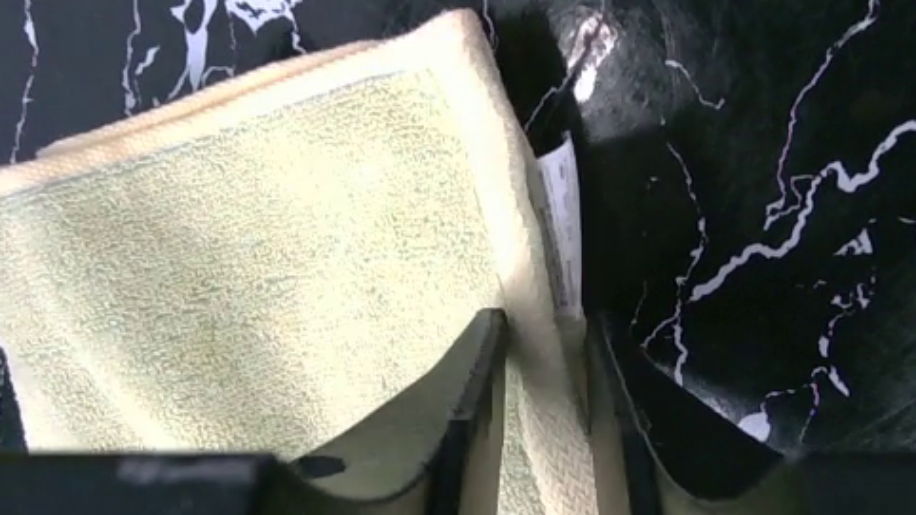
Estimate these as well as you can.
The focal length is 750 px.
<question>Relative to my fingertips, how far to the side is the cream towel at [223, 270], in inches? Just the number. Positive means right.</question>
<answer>-3.0</answer>
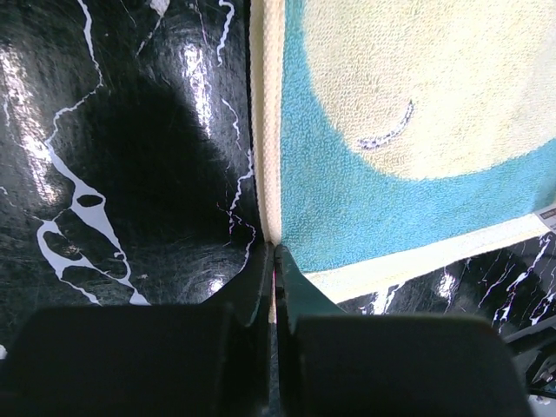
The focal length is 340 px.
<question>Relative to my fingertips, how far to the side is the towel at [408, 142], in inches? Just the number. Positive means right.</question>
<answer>2.3</answer>
